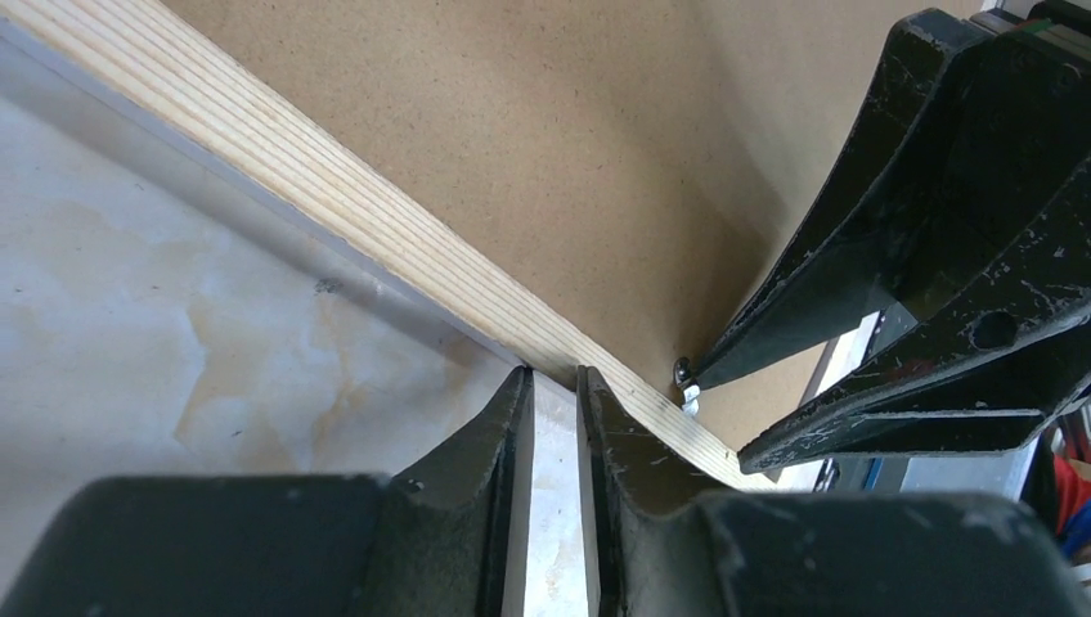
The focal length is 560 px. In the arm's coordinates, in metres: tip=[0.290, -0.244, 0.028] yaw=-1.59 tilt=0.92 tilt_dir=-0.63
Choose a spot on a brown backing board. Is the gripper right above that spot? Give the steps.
Brown backing board: pixel (611, 134)
Spot straight below the gripper: (554, 380)
Offset right in the picture ~ 0.024 m
Offset up in the picture ~ 0.066 m
Picture right, in the arm's axes = (cos(yaw), sin(yaw)) = (cos(-1.59), sin(-1.59)) = (-0.019, -1.000)
Picture up, in the arm's axes = (-sin(yaw), cos(yaw)) = (1.000, -0.019)
Move = offset right * picture right + offset up * picture up = 0.024 * (-0.019, -1.000) + 0.066 * (1.000, -0.019) = (0.066, -0.025) m
New position = tip + move = (0.290, -0.244) + (0.066, -0.025) = (0.356, -0.269) m
Length of the move = sqrt(0.066**2 + (-0.025)**2) = 0.071 m
Lined up (within 0.02 m)? 0.071 >= 0.02, so no
